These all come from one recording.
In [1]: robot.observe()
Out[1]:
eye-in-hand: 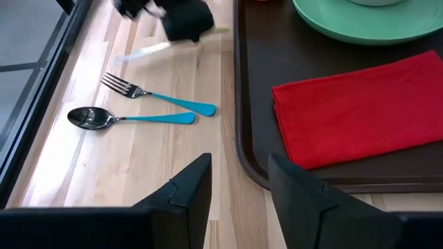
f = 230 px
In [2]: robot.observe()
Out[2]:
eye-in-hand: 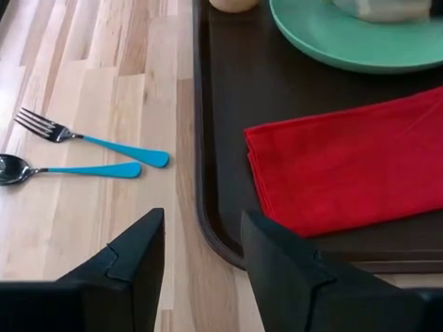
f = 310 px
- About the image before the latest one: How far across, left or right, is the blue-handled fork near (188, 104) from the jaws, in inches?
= 2.5 left
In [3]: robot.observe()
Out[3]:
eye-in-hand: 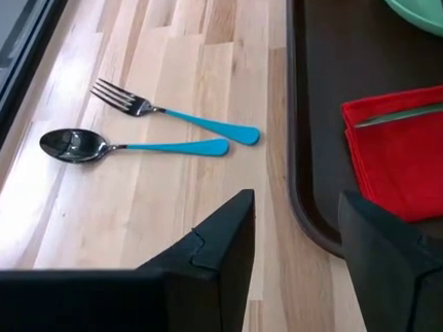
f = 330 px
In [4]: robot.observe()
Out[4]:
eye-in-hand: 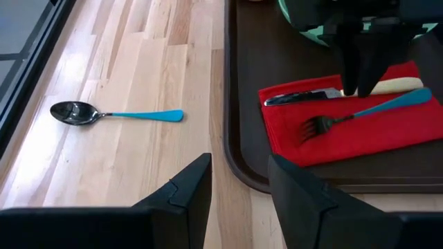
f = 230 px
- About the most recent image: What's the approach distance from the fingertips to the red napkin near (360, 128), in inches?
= 6.8
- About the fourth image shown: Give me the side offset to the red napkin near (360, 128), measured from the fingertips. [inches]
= 6.5 right
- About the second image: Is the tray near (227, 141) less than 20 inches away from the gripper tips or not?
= Yes
